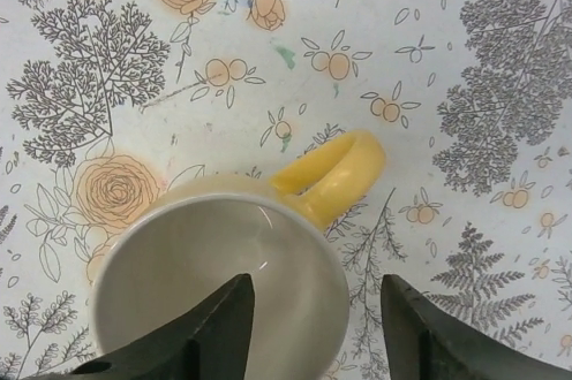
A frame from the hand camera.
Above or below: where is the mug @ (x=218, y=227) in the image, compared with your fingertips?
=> In the image, the mug @ (x=218, y=227) is above the fingertips.
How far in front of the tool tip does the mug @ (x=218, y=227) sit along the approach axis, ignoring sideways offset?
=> Something like 60 mm.
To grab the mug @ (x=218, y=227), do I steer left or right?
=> From what I can see, left.
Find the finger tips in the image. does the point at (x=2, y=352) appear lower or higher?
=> The point at (x=2, y=352) is lower in the image.
